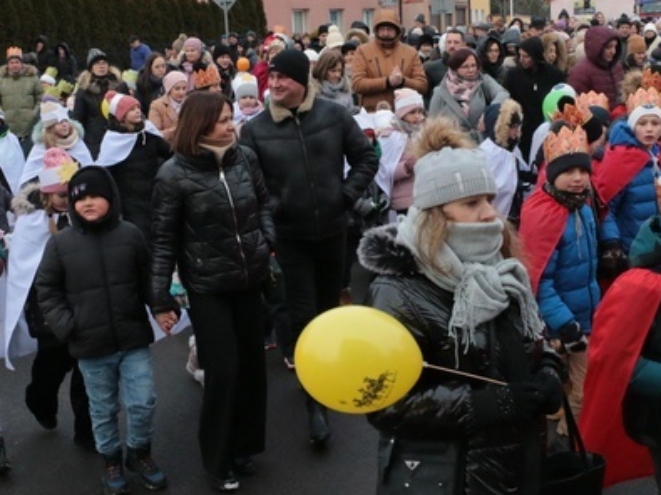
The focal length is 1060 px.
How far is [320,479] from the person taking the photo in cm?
539

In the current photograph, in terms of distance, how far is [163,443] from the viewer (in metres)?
5.94

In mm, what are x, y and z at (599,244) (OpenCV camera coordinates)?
(1419, -14, 5558)

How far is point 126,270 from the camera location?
17.1ft

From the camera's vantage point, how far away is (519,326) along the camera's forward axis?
3.29 m

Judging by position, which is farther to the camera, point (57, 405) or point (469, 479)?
point (57, 405)

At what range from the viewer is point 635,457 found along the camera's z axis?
4262 millimetres

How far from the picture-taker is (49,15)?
28.9m

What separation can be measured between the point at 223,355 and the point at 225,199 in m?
0.77

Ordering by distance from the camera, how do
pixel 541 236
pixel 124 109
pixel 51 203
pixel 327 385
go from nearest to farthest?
pixel 327 385, pixel 541 236, pixel 51 203, pixel 124 109

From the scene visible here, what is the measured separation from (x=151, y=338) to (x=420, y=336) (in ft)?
8.09

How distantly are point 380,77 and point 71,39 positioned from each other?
21669mm

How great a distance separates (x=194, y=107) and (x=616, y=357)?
7.83ft

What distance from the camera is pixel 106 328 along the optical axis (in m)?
5.15

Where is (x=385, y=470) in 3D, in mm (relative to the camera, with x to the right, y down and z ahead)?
(165, 665, 3189)

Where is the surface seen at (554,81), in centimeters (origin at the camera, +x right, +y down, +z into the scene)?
(221, -164, 1033)

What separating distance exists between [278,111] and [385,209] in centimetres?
266

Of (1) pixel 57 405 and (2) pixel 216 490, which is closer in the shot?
(2) pixel 216 490

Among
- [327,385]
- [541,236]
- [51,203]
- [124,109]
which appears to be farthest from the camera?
[124,109]

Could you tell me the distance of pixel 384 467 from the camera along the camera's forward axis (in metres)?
3.19

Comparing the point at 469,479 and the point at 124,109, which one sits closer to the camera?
the point at 469,479

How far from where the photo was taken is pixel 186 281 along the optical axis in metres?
5.26

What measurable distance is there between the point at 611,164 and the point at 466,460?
3.14m
